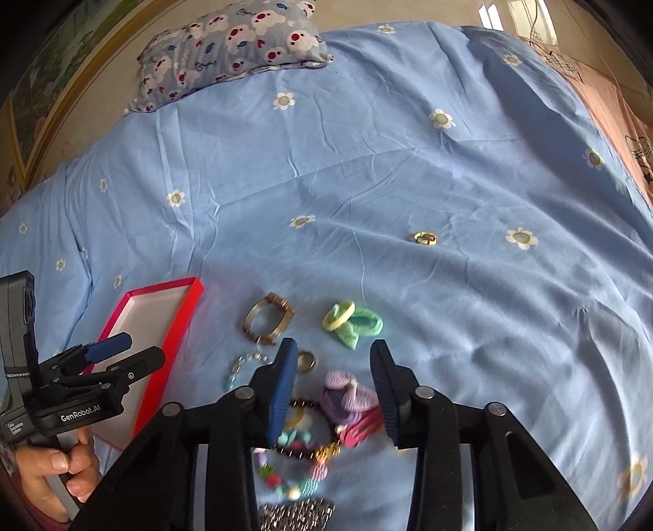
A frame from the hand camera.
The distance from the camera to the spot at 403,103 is 385 mm.
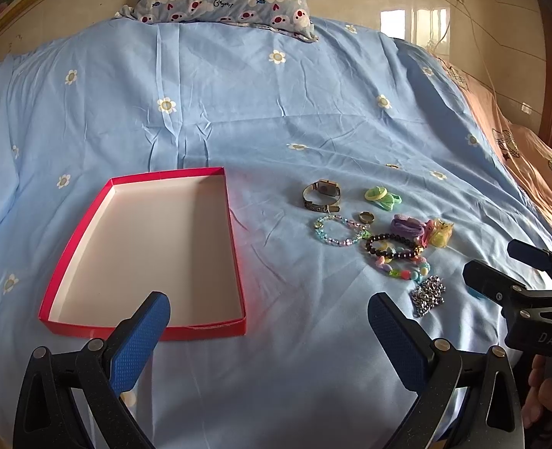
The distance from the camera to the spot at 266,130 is 533 mm.
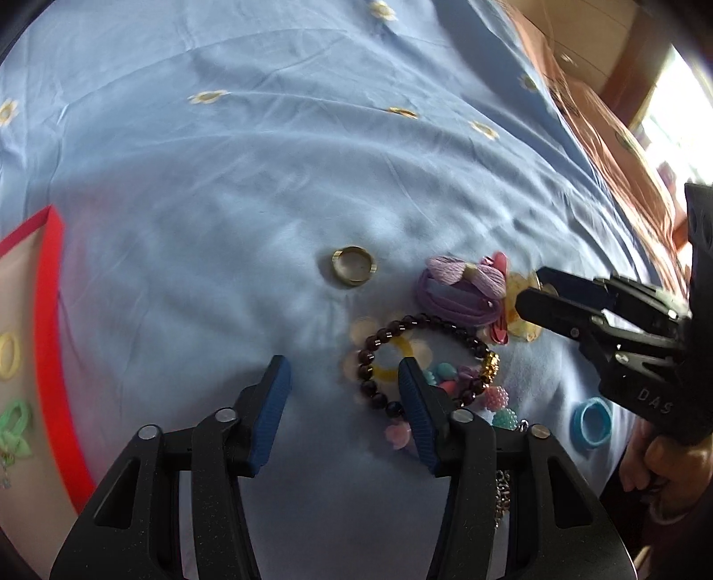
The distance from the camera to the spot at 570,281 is 130 mm.
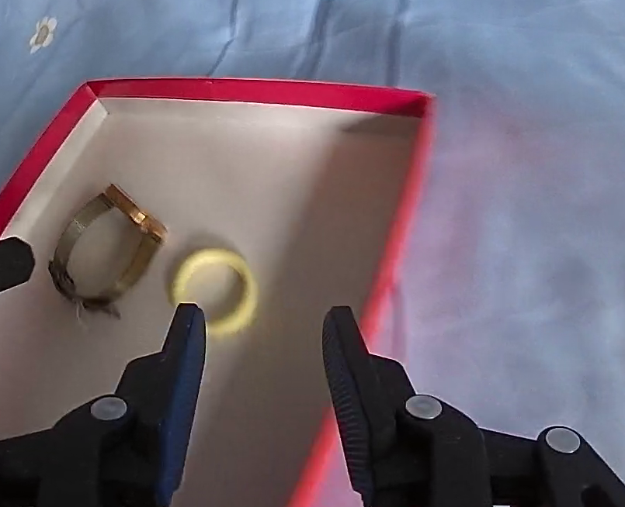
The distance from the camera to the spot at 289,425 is 158 mm.
